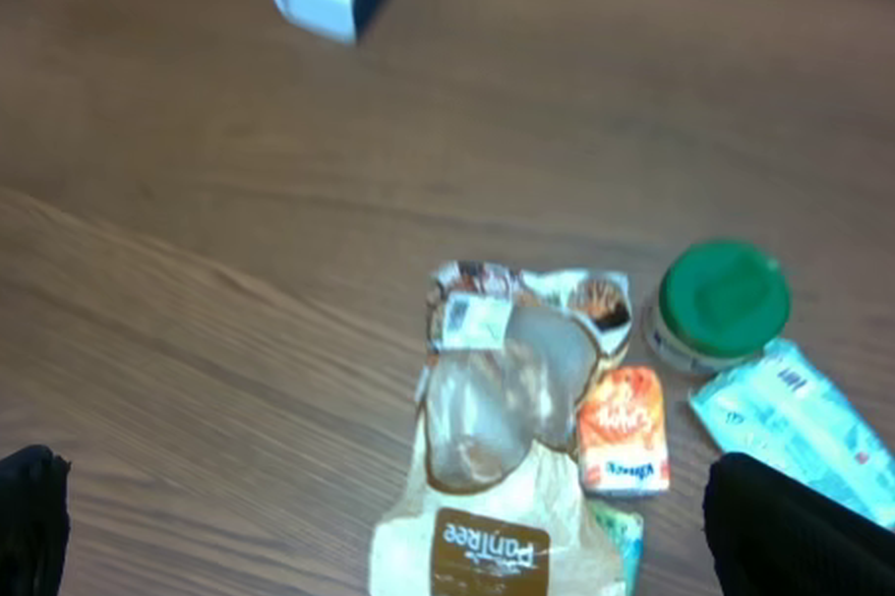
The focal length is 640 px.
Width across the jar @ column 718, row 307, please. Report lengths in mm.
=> roughly 63 mm
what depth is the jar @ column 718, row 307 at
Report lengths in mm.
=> roughly 351 mm
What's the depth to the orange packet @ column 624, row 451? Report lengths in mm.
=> roughly 388 mm
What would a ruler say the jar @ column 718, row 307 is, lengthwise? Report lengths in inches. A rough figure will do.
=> roughly 4 in
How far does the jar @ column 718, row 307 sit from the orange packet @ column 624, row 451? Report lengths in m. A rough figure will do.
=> roughly 0.11 m
